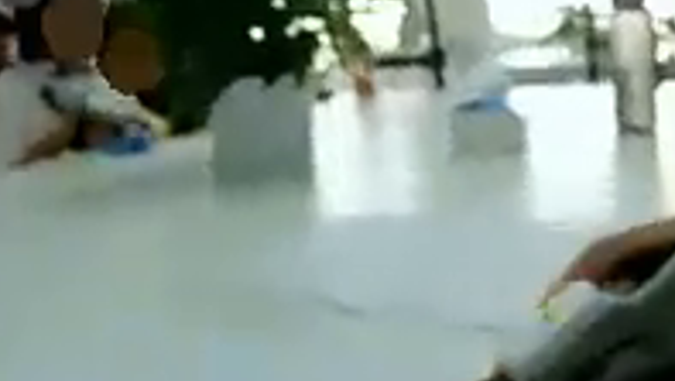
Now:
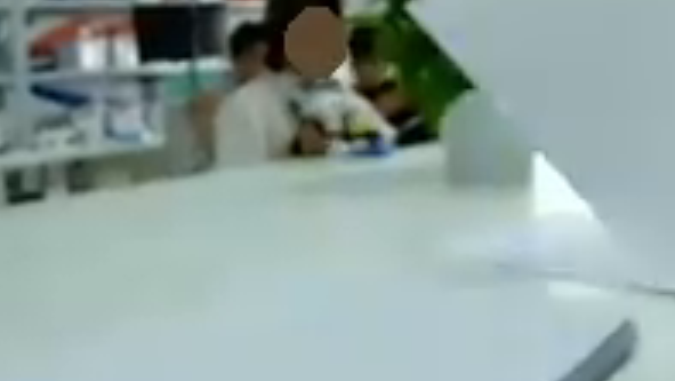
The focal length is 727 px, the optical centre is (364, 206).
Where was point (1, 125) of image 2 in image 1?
out of view
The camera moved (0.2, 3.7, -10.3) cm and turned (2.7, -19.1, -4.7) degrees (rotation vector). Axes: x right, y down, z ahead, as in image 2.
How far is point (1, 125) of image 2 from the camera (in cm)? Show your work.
Match in image 1: out of view, so can't triangulate
Depth by eye ~ 475.8 cm
